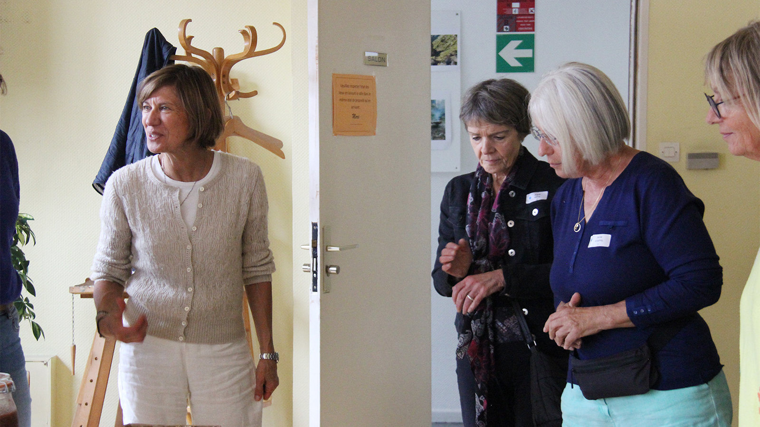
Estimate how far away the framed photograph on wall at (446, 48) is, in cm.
314.6
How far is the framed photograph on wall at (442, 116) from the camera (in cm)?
319.5
